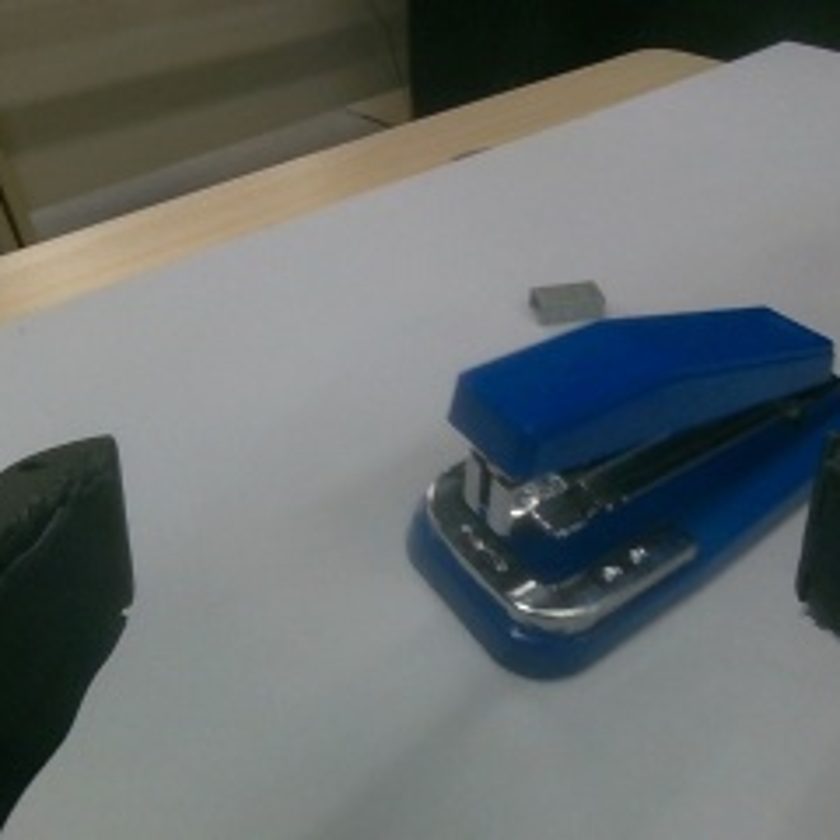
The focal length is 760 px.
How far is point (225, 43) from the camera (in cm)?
141.0
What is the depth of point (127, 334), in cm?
27.3
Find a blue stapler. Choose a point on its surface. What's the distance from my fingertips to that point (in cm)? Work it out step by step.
Where the fingertips would meet: at (453, 470), depth ≈ 11.4 cm
Blue stapler: at (649, 425), depth ≈ 16.1 cm
Forward = object depth - fingertip depth = 16.1 - 11.4 = 4.7 cm
Right of the fingertips ≈ 4.6 cm
Down from the fingertips ≈ -0.6 cm
Total distance = √(forward² + right² + down²) = √(4.7² + 4.6² + (-0.6)²) = 6.6 cm
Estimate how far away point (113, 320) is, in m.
0.28
